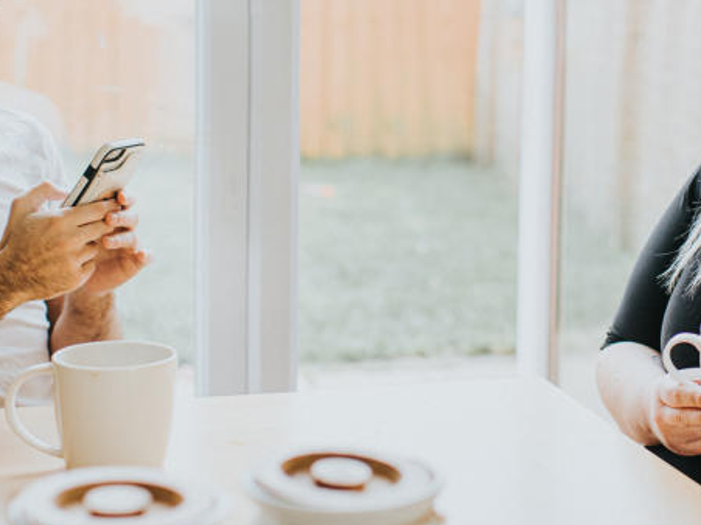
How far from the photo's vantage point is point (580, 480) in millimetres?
1044

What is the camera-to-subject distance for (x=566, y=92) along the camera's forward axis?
215 cm

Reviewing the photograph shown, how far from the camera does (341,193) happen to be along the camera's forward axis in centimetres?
441

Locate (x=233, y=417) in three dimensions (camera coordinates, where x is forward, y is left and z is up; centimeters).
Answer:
(127, 13, -17)

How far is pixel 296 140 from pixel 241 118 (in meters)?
0.10

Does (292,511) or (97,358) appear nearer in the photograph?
(292,511)

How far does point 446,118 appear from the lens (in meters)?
3.60

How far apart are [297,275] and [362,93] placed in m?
1.54

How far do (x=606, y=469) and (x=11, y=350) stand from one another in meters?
0.92

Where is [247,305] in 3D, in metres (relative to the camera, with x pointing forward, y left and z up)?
(1.99, 0.18, -0.07)

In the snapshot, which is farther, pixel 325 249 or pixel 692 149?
pixel 325 249

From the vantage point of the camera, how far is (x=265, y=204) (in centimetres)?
194

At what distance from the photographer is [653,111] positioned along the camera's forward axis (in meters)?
2.21

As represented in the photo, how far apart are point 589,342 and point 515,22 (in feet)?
3.03

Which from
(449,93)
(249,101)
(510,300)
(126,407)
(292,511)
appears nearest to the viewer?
(292,511)

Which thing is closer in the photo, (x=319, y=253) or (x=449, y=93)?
(x=449, y=93)

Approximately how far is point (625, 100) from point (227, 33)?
0.83 meters

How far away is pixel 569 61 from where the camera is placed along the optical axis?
214 centimetres

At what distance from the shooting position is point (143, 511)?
23.2 inches

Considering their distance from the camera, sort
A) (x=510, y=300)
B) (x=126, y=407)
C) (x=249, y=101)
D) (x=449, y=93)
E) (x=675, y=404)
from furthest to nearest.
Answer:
(x=510, y=300) → (x=449, y=93) → (x=249, y=101) → (x=675, y=404) → (x=126, y=407)

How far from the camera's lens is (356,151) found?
3.61 metres

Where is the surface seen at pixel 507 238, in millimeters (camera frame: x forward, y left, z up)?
(4450, -642, 98)

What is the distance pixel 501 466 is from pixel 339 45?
7.87 feet
